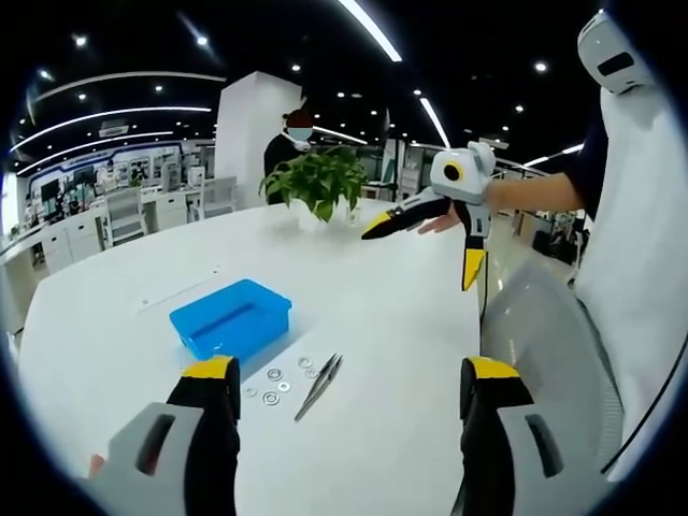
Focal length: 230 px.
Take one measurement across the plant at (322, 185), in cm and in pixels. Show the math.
Real span ≈ 30.6 cm
Endpoints: (284, 200), (362, 170)
Span in the image = √((362 - 284)² + (200 - 170)²) = 84 px
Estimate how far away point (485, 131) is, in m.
4.124
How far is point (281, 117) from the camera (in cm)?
295.6
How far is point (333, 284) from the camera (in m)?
0.506
